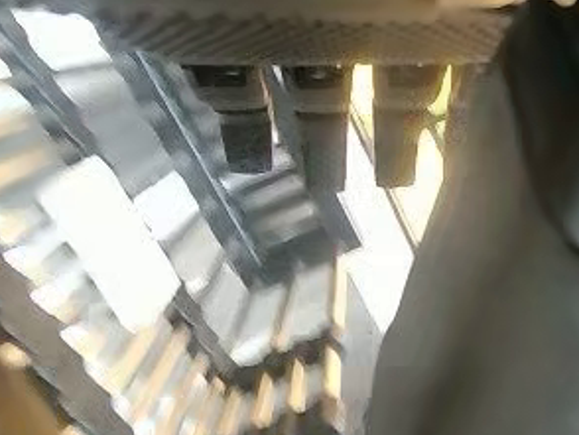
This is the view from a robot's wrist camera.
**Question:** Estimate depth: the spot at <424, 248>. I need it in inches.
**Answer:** About 2.7 in.

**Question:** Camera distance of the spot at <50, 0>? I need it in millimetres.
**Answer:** That's 71 mm.

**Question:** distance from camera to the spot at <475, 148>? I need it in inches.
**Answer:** About 2.3 in from the camera.

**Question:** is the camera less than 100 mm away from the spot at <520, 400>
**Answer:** Yes.

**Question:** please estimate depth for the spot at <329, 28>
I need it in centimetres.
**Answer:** Around 7.8 cm.

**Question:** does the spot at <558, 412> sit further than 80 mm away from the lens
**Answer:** No.

